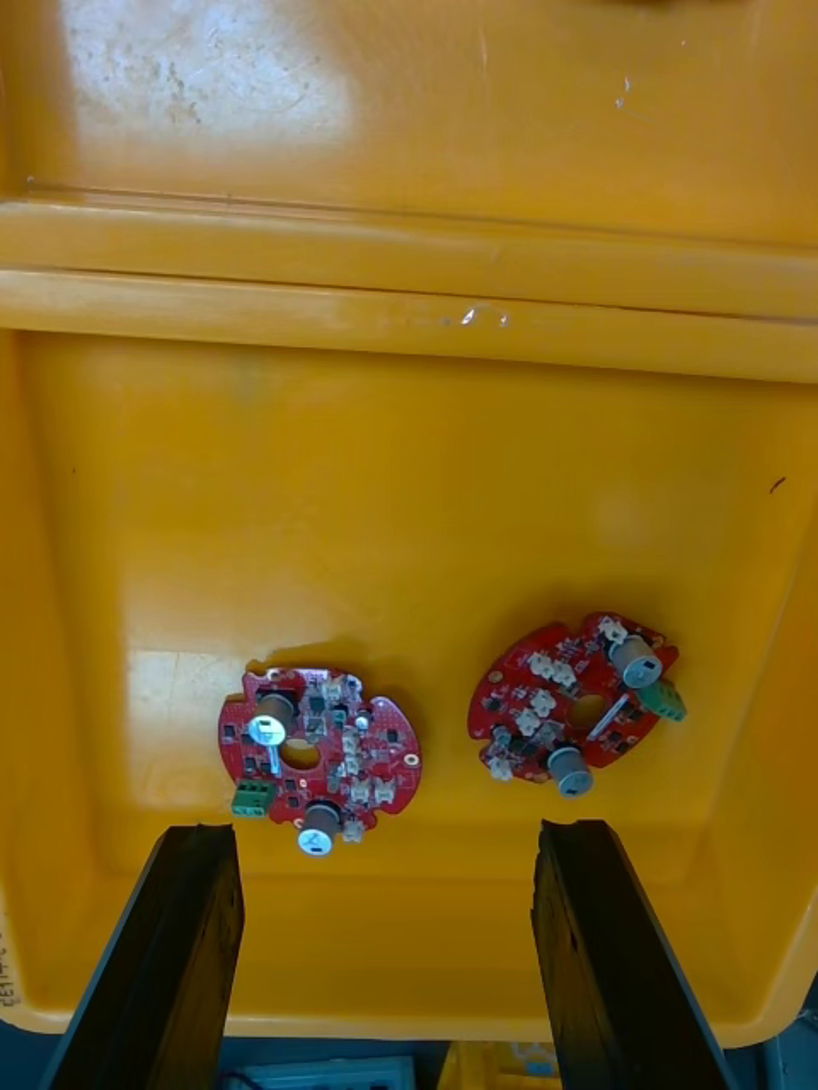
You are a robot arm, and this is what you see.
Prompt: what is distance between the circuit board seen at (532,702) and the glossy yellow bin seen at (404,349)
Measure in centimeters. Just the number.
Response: 16.8

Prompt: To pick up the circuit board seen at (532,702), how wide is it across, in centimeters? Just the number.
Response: 8.0

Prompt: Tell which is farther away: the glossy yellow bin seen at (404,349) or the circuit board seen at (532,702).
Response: circuit board

